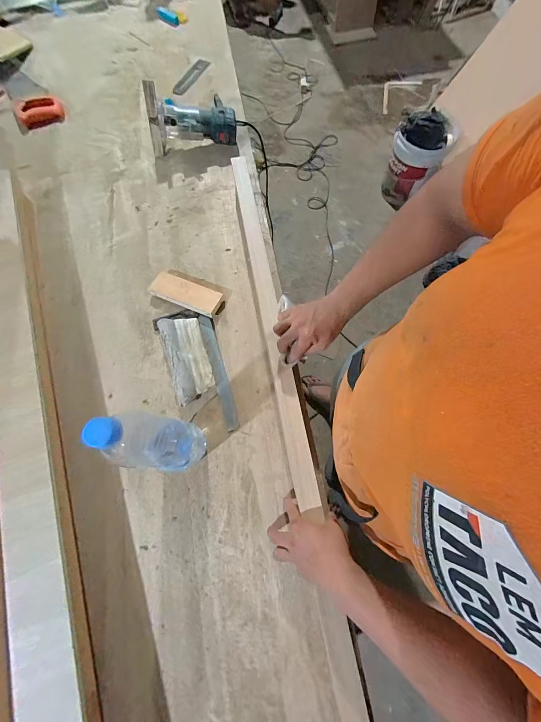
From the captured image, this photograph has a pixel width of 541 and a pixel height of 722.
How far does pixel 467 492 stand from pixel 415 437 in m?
0.059

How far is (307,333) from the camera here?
517 millimetres

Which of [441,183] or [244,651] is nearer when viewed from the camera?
[441,183]

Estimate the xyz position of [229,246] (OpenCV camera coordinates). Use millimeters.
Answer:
(-107, -302, 770)

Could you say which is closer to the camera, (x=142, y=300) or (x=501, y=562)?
(x=501, y=562)

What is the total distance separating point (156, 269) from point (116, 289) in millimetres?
109

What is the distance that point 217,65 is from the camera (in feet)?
3.326

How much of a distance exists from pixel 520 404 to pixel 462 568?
11.7cm

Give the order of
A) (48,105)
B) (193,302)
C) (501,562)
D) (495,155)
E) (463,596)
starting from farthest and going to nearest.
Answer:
(48,105)
(193,302)
(495,155)
(463,596)
(501,562)

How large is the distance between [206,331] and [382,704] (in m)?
1.846

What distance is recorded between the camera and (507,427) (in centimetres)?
16.3

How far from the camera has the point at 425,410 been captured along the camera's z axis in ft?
0.752

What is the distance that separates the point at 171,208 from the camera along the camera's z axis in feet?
2.673

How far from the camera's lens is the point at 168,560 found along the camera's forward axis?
55.7 cm

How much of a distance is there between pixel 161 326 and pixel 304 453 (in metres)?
0.414

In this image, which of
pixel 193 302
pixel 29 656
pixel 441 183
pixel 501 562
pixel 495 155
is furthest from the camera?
pixel 193 302

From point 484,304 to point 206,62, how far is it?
1335mm

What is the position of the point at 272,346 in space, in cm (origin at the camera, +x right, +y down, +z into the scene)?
(0.4, -3.2, 60.5)

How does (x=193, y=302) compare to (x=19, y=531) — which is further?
(x=193, y=302)

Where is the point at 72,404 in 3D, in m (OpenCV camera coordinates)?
(-0.404, 0.087, 0.610)

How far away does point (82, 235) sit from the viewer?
2.564ft

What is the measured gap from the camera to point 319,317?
1.709 feet

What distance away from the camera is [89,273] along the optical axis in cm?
75.1
